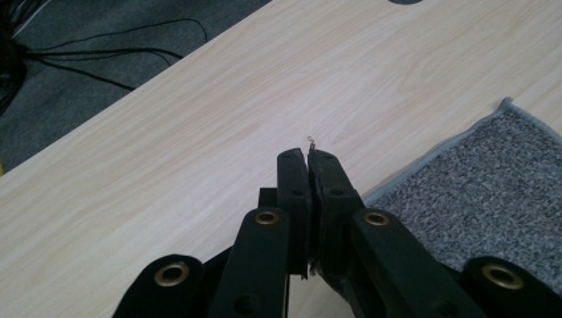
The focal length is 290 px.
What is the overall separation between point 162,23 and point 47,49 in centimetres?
54.3

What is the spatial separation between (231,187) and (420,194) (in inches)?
5.67

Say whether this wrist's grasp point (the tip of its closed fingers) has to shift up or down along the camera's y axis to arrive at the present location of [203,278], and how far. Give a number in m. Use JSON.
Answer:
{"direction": "down", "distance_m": 0.018}

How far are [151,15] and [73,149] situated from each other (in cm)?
126.1

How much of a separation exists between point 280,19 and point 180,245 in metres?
0.236

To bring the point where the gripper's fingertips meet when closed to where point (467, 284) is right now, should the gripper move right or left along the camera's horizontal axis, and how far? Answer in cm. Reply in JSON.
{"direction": "right", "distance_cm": 2.9}

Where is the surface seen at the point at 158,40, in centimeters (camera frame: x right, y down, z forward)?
(-52.1, -50.5, 121.5)

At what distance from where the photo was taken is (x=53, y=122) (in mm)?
1114

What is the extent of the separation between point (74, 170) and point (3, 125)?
1.285m

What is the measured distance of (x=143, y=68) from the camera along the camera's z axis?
116.4cm

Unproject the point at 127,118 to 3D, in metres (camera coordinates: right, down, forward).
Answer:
(-0.145, -0.039, 0.271)

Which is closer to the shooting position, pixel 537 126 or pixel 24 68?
pixel 537 126

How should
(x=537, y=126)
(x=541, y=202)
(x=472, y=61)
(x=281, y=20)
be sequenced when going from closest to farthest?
(x=541, y=202), (x=537, y=126), (x=472, y=61), (x=281, y=20)

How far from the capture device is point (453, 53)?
0.252 meters

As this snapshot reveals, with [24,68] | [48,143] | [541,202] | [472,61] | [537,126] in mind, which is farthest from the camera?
[24,68]

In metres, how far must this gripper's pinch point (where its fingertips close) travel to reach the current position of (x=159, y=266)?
0.065

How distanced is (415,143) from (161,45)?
4.074 feet

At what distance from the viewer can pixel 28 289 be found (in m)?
0.221

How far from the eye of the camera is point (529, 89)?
230mm

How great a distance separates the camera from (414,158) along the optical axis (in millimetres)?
221

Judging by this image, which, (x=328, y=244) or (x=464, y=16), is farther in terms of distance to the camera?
(x=464, y=16)

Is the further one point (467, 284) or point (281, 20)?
point (281, 20)

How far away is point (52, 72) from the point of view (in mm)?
1222

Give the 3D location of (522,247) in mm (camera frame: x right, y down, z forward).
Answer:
(160, 58, 188)

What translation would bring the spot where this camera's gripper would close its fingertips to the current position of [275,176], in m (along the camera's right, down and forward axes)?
(-0.014, 0.007, 0.117)

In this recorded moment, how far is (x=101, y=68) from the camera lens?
1.196m

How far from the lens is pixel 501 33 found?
0.254 meters
